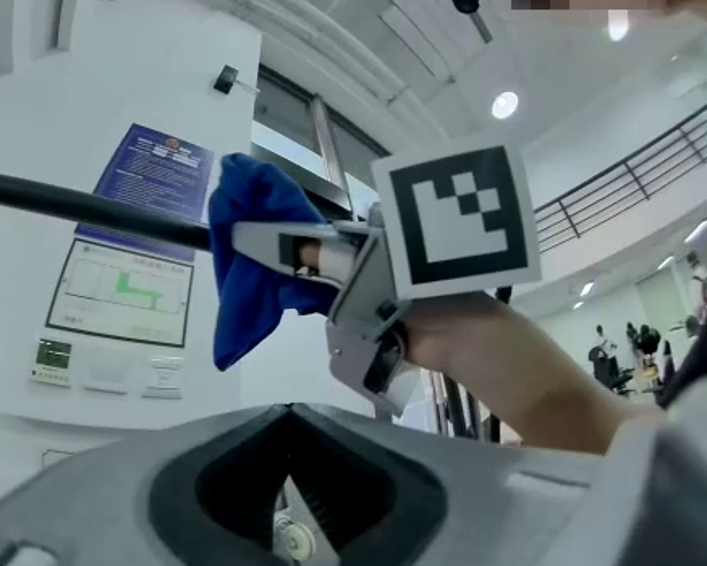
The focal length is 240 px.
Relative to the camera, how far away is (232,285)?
0.17 metres

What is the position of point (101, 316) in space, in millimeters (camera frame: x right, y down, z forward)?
(-487, 66, 316)

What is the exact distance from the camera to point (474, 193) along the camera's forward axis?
0.10 meters

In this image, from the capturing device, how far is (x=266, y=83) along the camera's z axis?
2.16m

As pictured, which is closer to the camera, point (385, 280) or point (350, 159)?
point (385, 280)

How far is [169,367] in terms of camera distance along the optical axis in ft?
1.29

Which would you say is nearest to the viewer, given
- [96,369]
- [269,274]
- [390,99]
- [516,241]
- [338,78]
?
[516,241]

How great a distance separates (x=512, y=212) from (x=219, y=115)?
1125 mm

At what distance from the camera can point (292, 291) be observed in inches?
6.91

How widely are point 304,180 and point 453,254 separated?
5.116 feet

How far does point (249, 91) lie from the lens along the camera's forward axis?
3.389 feet

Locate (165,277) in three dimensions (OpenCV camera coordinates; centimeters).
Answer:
(-42.4, -1.5, 45.2)

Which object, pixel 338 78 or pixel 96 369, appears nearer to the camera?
pixel 96 369

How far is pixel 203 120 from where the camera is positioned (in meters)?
0.71

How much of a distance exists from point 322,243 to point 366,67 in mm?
3662

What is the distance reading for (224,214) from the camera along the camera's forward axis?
16.1cm

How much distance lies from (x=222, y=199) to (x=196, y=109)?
965 millimetres
